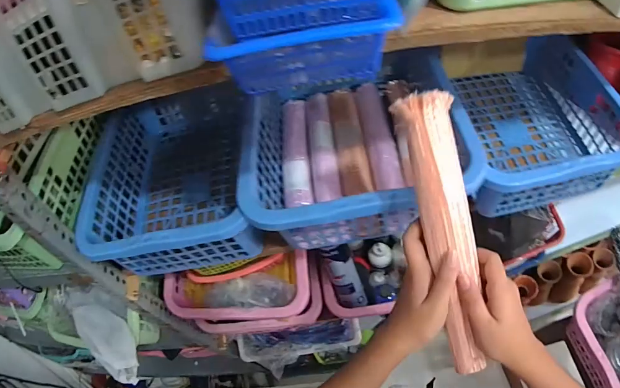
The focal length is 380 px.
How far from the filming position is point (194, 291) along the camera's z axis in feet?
2.686

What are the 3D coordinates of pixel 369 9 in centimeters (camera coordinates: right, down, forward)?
(3.3, -11.6, 21.8)

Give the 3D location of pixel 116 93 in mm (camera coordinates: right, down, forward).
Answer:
(-191, -86, 322)

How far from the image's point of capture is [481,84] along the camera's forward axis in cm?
71.1

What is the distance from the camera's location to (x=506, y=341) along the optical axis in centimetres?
31.8

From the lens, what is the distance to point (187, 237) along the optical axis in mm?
479

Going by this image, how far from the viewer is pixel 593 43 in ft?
1.774

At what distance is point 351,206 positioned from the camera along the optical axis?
43.4cm

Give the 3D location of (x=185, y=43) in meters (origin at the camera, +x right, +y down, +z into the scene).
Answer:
(-0.109, -0.116, 0.283)

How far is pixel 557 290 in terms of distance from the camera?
1.137 metres

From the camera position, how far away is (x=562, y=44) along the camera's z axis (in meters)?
0.570

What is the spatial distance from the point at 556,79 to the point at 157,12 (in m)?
0.723

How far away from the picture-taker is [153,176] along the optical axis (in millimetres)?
730
